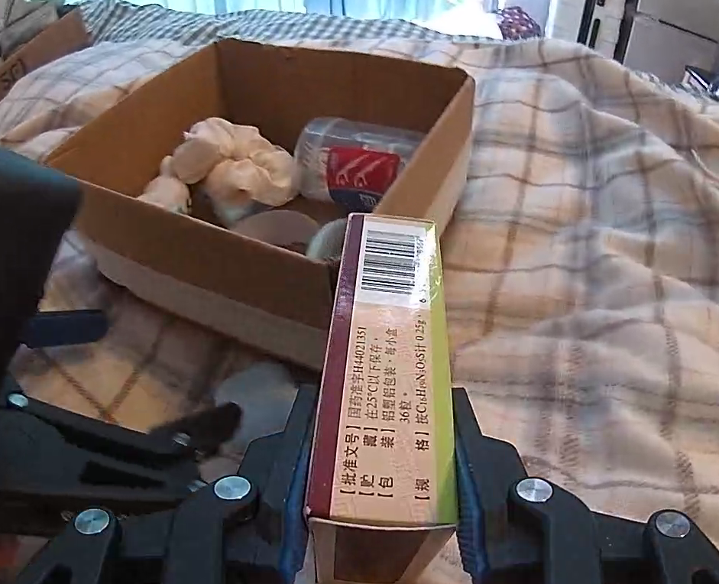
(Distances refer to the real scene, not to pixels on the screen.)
Straight-line distance, the spot at pixel (x=424, y=500) to the spot at pixel (x=543, y=43): 48 cm.
The range from the camera to the spot at pixel (x=424, y=13) is 206 cm.
Of the spot at pixel (x=201, y=367) and the spot at pixel (x=543, y=43), the one nearer the lens is the spot at pixel (x=201, y=367).
Of the spot at pixel (x=15, y=344) and the spot at pixel (x=644, y=69), the one farther from the camera is the spot at pixel (x=644, y=69).
The picture puts the spot at pixel (x=519, y=559) at a depth of 7 cm.
The distance between the lens and the spot at pixel (x=424, y=500) is 8 cm.
